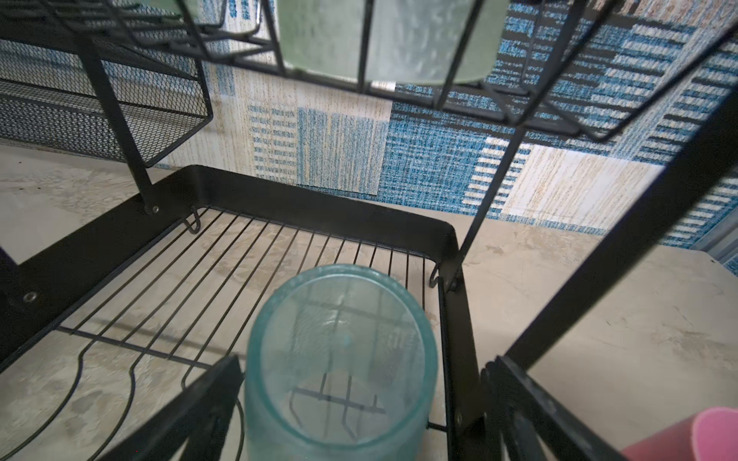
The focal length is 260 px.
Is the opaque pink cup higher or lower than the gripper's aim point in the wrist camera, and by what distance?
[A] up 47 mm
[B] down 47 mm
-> [B] down 47 mm
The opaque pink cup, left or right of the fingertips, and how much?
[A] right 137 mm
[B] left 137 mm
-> [A] right 137 mm
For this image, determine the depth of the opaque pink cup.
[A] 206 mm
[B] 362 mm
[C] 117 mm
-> [C] 117 mm
